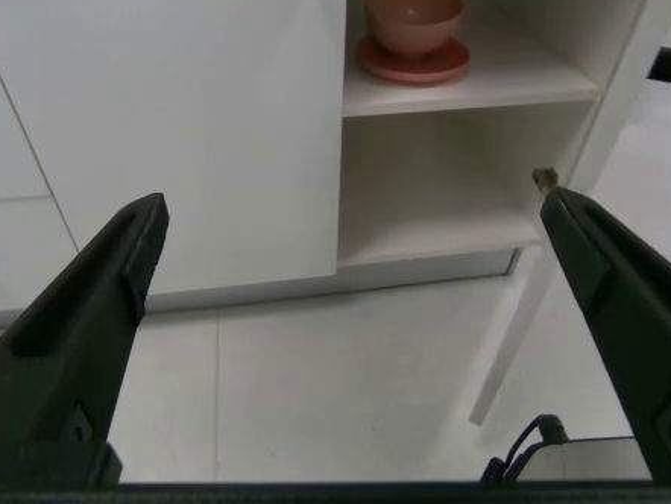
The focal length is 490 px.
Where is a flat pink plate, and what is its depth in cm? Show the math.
Position in the image: (413, 67)
Opposite edges: (360, 62), (468, 62)
Apparent span = 468 - 360 = 108 px
Real span: about 15.7 cm
Depth = focal length * real span / apparent span = 490 * 15.7 / 108 = 71.2 cm
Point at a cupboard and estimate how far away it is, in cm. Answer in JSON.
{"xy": [477, 140], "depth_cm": 105.5}
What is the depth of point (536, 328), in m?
0.882
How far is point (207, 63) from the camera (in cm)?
57.7
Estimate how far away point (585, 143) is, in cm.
73.2
